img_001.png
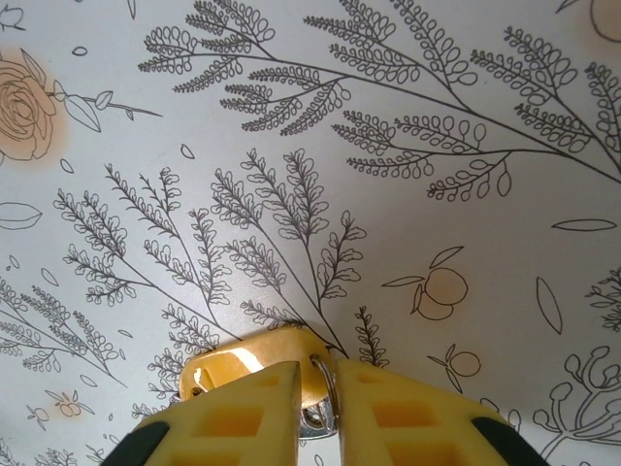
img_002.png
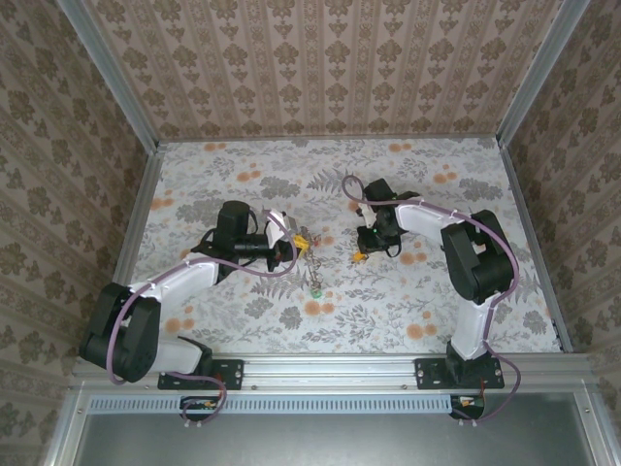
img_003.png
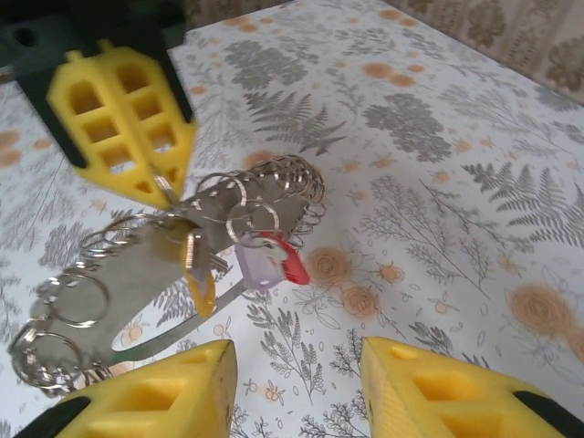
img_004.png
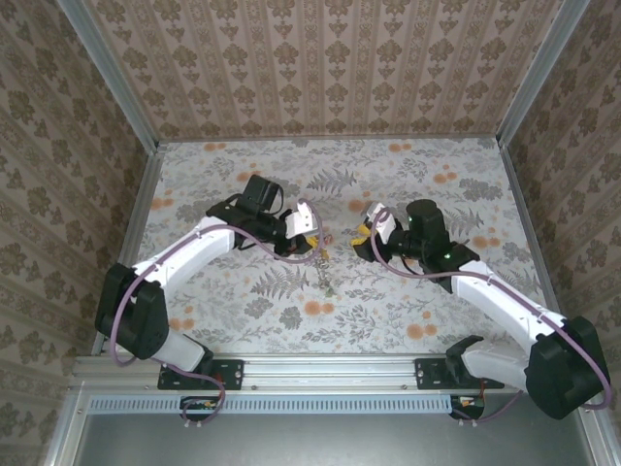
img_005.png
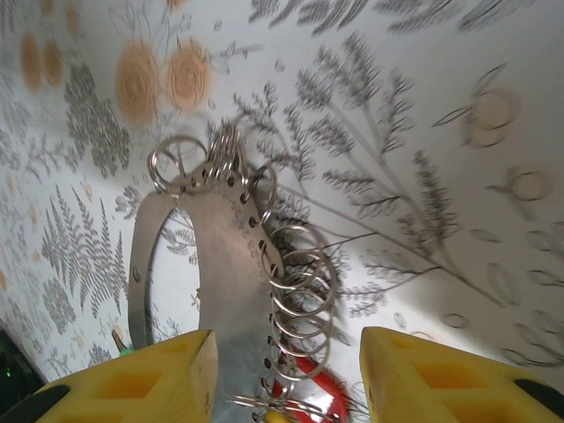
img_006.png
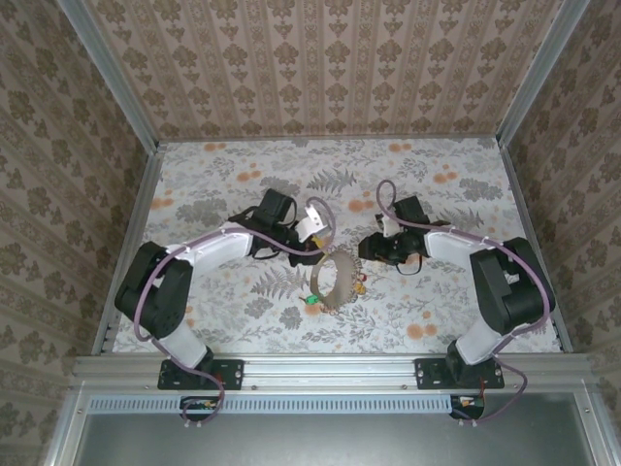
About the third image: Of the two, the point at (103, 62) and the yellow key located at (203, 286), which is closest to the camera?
point at (103, 62)
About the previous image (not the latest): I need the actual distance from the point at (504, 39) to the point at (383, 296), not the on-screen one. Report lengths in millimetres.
77
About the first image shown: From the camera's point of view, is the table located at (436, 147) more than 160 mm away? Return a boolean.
False
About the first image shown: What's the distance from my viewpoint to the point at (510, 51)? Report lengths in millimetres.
70
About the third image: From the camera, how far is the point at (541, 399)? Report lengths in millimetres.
60
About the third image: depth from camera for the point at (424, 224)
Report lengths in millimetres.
337
